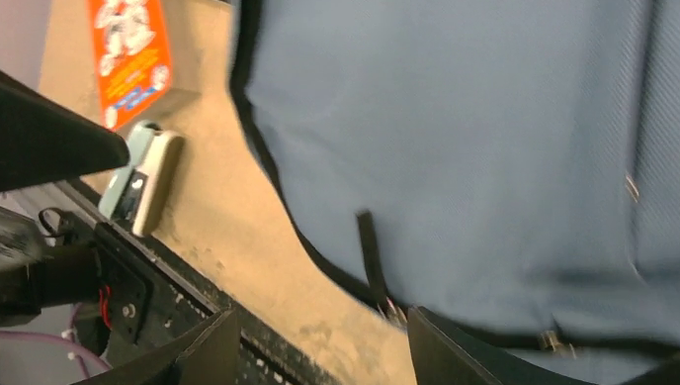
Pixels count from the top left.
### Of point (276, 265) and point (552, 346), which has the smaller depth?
point (552, 346)

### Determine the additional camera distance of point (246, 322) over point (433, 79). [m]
around 0.128m

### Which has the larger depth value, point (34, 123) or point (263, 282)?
point (263, 282)

